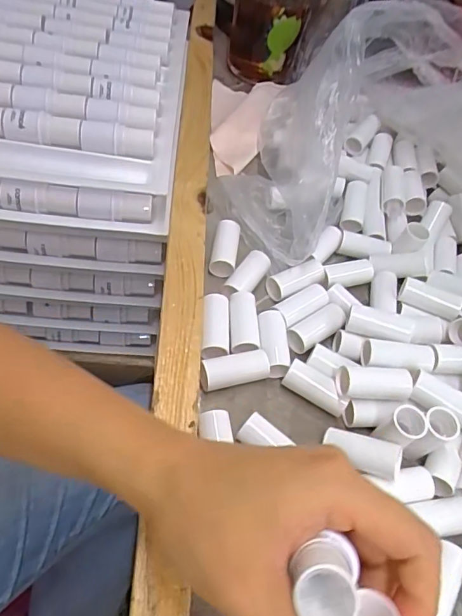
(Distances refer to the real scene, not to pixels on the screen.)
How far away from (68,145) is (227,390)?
23.0cm

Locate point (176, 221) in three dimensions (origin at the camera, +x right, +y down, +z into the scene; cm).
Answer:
(-4.4, -7.0, 37.8)

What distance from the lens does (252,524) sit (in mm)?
172

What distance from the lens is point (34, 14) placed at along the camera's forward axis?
1.459 feet

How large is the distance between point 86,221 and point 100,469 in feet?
0.725

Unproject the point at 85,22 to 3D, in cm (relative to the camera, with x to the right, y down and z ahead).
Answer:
(-14.3, -28.0, 45.7)

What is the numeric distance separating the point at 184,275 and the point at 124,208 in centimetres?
7.8

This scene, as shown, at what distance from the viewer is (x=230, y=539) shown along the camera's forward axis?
170 millimetres

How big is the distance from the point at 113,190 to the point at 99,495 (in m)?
0.277

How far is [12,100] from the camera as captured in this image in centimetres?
36.9

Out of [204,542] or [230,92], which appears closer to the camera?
[204,542]

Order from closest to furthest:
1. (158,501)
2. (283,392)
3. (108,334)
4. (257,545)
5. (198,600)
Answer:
(257,545) < (158,501) < (198,600) < (283,392) < (108,334)

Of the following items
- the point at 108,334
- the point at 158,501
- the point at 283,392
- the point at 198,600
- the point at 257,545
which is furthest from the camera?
the point at 108,334

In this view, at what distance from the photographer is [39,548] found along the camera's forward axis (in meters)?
0.394

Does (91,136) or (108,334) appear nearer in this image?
(91,136)

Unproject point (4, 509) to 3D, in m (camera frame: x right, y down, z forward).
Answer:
(-0.180, 0.160, 0.370)

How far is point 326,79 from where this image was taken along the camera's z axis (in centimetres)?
37.4

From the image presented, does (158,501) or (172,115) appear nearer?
(158,501)

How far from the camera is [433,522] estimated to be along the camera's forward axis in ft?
0.932

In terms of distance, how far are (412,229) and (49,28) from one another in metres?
0.380

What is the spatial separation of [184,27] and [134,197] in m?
0.289

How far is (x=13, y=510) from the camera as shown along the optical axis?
0.375 m

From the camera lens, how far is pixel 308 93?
0.406m
